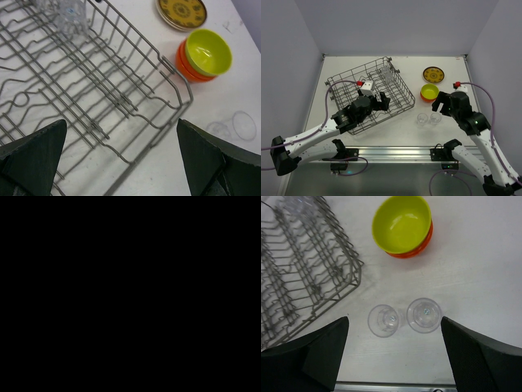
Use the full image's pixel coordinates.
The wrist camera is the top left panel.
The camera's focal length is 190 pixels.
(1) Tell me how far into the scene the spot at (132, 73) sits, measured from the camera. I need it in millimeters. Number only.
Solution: 427
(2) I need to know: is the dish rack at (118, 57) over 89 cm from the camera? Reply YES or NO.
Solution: NO.
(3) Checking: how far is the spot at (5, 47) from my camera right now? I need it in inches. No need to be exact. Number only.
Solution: 14
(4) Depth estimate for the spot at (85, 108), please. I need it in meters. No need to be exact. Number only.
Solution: 0.36
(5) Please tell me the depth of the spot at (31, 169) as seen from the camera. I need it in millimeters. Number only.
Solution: 97
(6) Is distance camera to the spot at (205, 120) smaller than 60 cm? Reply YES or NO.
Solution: YES.
